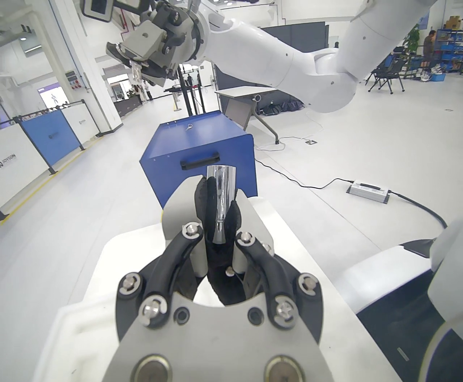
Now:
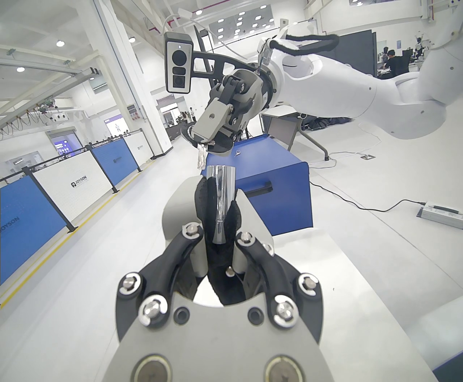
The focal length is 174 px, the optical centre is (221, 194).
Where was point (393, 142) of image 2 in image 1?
[333, 130]
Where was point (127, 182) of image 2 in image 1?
[68, 161]
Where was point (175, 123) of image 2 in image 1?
[126, 97]
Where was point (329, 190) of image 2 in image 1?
[277, 170]
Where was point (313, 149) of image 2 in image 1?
[265, 133]
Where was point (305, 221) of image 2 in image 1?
[250, 190]
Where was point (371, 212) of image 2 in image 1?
[310, 189]
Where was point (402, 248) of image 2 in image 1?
[333, 218]
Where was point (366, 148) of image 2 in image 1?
[310, 134]
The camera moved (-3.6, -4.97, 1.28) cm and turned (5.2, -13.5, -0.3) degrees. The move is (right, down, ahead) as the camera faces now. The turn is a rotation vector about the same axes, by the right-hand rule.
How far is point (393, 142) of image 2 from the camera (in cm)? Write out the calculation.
Match in image 1: (333, 130)
Lens distortion: too large to triangulate
Depth ≈ 218.1 cm
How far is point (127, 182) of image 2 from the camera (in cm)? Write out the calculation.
Match in image 1: (68, 161)
Lens distortion: too large to triangulate
Depth ≈ 448.6 cm
